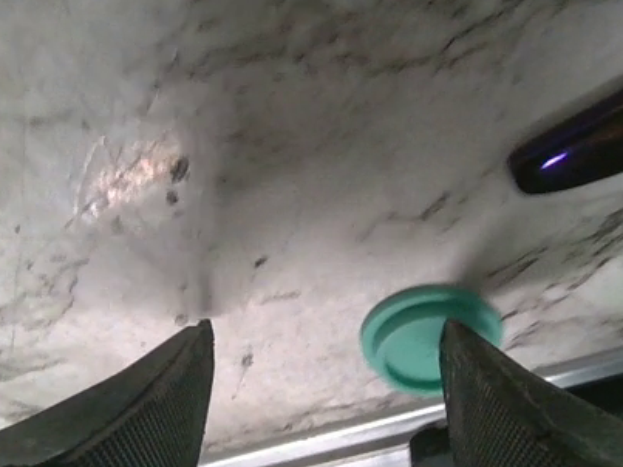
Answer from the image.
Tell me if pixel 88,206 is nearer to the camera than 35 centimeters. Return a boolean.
True
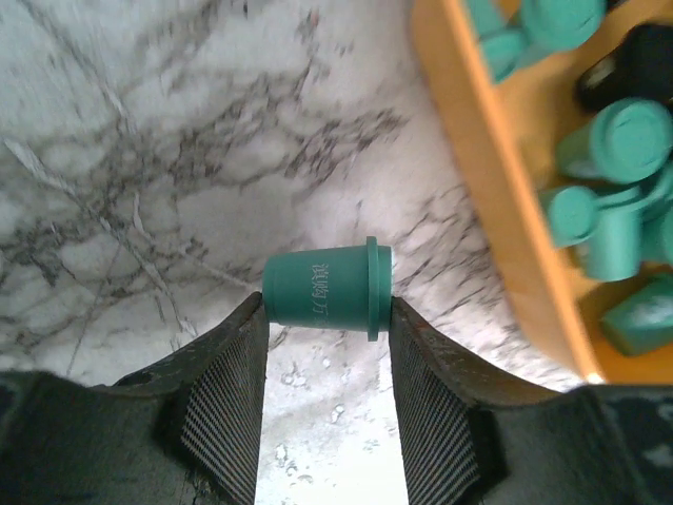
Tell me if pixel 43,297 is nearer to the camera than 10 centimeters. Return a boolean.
False
